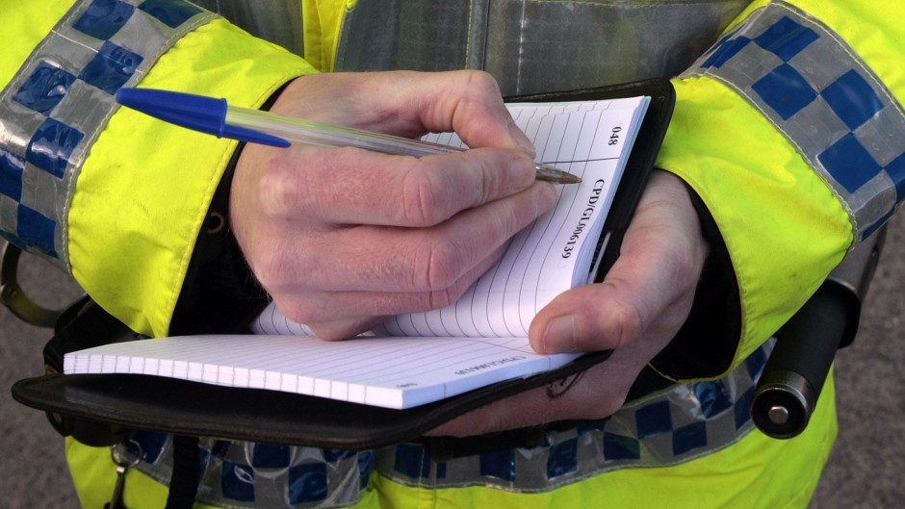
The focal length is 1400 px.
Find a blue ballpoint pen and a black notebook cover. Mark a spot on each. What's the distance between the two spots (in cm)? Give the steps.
Blue ballpoint pen: pixel (282, 127), depth: about 42.5 cm
Black notebook cover: pixel (316, 411), depth: about 39.5 cm
Offset across the image: about 8.4 cm
Depth offset = 42.5 - 39.5 = 3.0 cm
Distance = sqrt(offset across the image^2 + depth offset^2) = sqrt(8.4^2 + 3.0^2) = 8.9 cm
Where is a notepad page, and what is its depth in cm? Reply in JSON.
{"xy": [325, 366], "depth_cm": 40.3}
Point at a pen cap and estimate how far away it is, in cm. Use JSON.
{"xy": [192, 113], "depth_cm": 40.2}
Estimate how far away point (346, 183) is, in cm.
42.4
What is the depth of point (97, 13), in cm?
50.6
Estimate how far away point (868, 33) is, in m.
0.507
